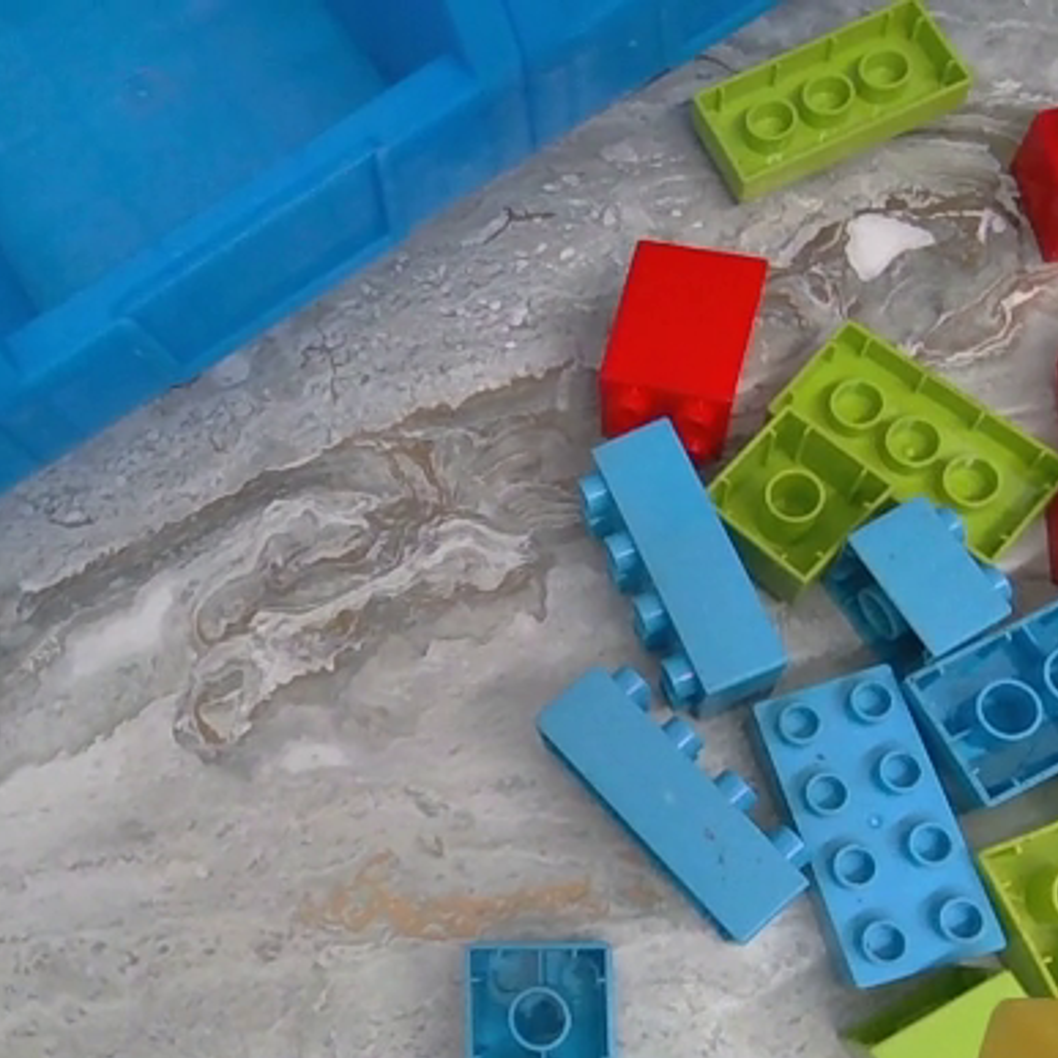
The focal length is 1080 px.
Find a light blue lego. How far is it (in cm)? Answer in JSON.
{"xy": [703, 621], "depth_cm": 23.3}
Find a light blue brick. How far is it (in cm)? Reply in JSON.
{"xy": [911, 586], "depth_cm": 22.6}
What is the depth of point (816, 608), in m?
0.26
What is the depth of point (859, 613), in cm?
25.4
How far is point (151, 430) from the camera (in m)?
0.31
